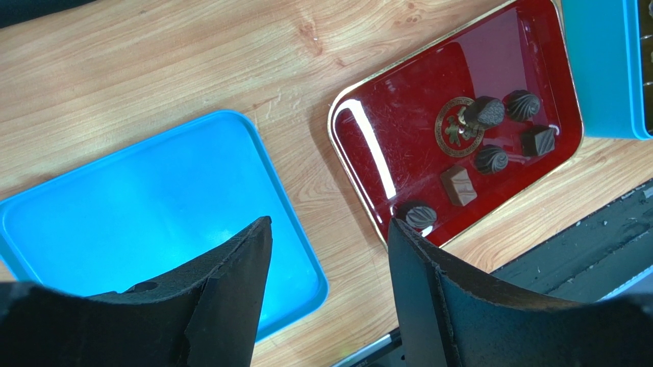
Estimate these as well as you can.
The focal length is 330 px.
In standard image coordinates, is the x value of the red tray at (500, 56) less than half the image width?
no

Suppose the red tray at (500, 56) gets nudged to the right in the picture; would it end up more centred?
no

